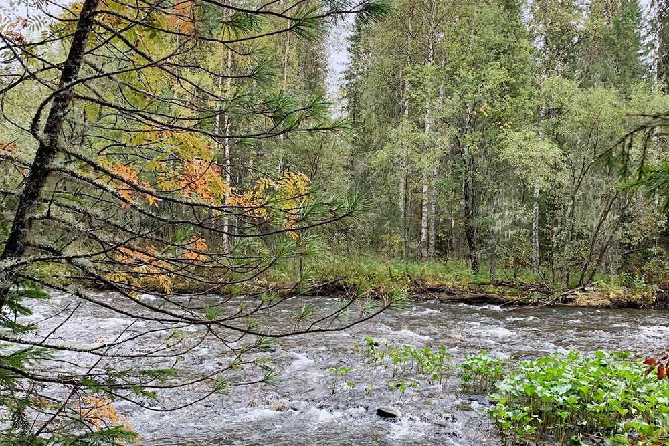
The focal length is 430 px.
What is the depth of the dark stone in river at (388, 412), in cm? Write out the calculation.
Opposite edges: (376, 412), (399, 413)
True size ≈ 25.3 cm
Size in pixels = √((399 - 376)² + (413 - 412)²) = 23 px
Depth = focal length × true size / size in pixels = 430 × 25.3 / 23 = 473.0 cm
